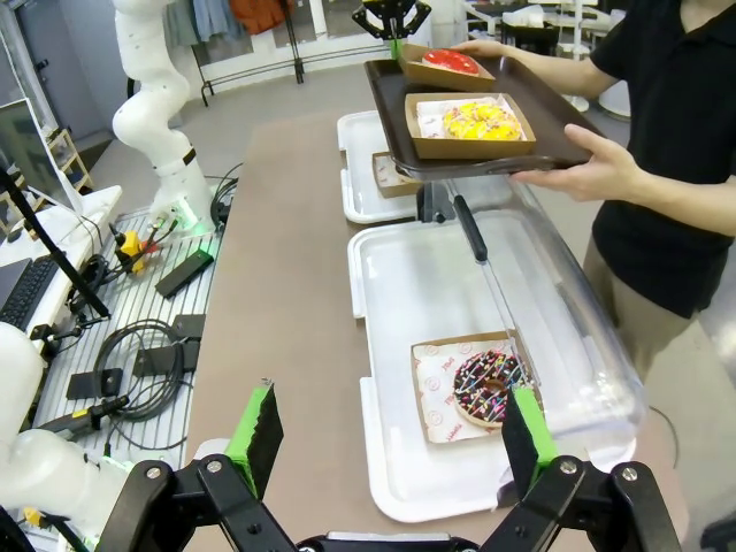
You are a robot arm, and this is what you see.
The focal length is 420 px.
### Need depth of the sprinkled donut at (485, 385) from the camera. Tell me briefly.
Depth: 45.0 cm.

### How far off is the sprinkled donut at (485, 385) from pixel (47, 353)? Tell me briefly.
Just about 98.0 cm.

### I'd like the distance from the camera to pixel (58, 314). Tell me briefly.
It's 85.6 cm away.

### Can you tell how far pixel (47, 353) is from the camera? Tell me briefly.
It's roughly 78.6 cm from the lens.

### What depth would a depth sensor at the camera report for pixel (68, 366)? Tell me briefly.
Looks like 76.9 cm.

